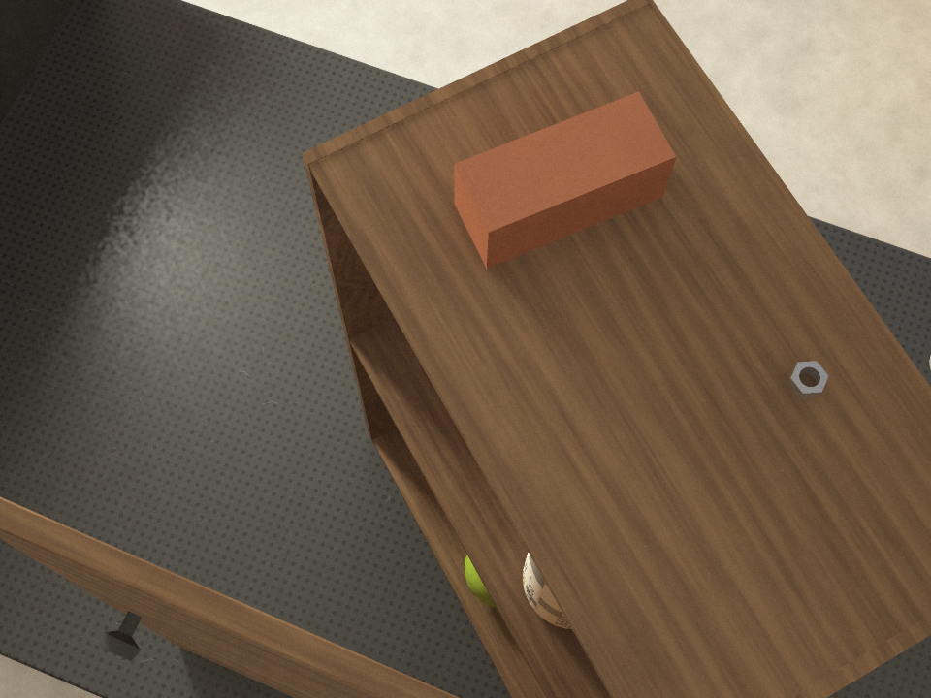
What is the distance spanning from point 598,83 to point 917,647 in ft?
2.14

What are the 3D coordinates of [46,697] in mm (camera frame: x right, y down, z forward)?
(-578, 480, 1708)

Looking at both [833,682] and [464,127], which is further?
[464,127]

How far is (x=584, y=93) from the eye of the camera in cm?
66.4

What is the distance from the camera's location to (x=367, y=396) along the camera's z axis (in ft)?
3.33

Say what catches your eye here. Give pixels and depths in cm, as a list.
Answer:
- block [562, 178]: 59.9 cm

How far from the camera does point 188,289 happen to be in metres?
1.19

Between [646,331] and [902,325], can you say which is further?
[902,325]

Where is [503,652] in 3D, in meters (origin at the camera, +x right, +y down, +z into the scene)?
(0.033, 0.260, 1.060)

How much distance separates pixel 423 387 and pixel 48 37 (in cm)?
66.4

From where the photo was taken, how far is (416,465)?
1.12 meters

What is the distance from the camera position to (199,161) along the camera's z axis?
4.048 feet

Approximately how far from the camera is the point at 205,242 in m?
1.20

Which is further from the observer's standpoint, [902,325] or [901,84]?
[901,84]

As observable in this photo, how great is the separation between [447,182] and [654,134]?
0.11 meters

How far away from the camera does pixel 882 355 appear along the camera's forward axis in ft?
2.01

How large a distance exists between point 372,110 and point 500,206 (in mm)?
694

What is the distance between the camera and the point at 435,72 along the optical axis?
6.773 feet
